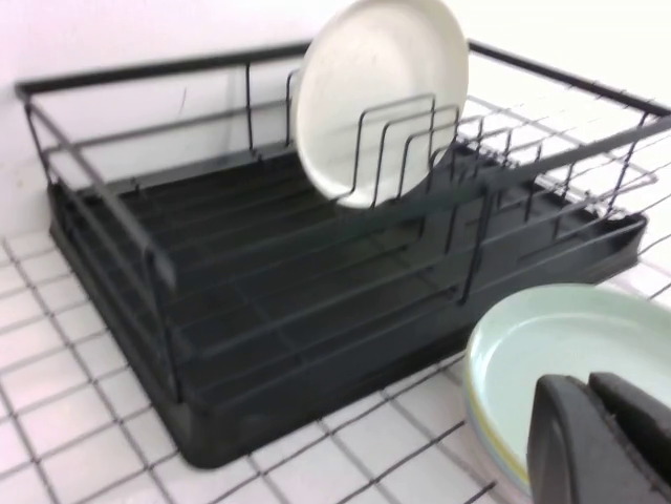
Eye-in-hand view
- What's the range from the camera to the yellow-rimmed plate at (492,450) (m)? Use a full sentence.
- The depth of the yellow-rimmed plate at (492,450) is 0.325m.
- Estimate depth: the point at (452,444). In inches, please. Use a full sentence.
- Measured from the camera, the point at (452,444) is 14.6in away.
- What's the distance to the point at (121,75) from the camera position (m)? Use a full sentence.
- The camera sees the point at (121,75) at a depth of 0.506m.
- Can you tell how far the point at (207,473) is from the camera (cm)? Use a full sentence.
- The point at (207,473) lies at roughly 34.6cm from the camera.
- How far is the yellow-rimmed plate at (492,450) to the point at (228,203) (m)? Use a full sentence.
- The estimated distance from the point at (228,203) to the yellow-rimmed plate at (492,450) is 0.333m.
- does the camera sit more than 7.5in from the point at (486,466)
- Yes
